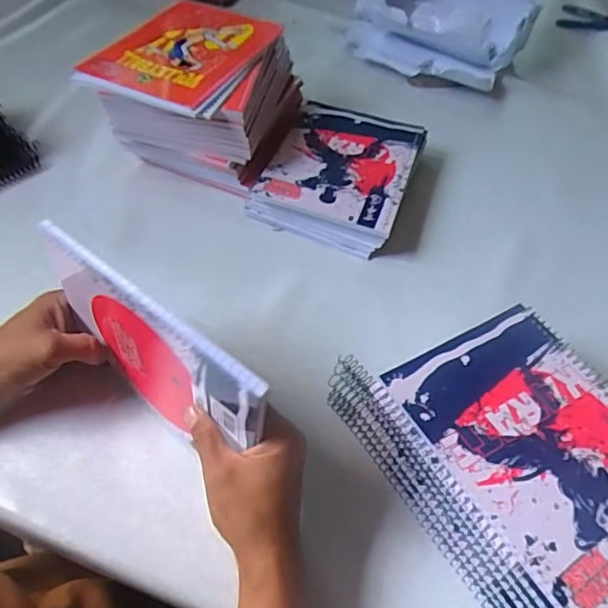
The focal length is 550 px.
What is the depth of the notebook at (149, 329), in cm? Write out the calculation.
Opposite edges: (47, 248), (264, 412)
Real size ~ 18.7 cm
Size in the image = sqrt((264 - 47)**2 + (412 - 248)**2) = 272 px
Depth = focal length * real size / size in the image = 550 * 18.7 / 272 = 37.8 cm
